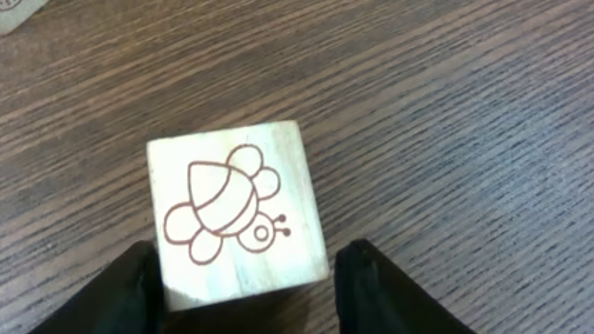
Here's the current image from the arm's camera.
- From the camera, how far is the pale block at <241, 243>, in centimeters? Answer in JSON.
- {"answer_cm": 8.3}
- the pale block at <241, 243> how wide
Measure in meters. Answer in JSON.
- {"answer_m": 0.030}
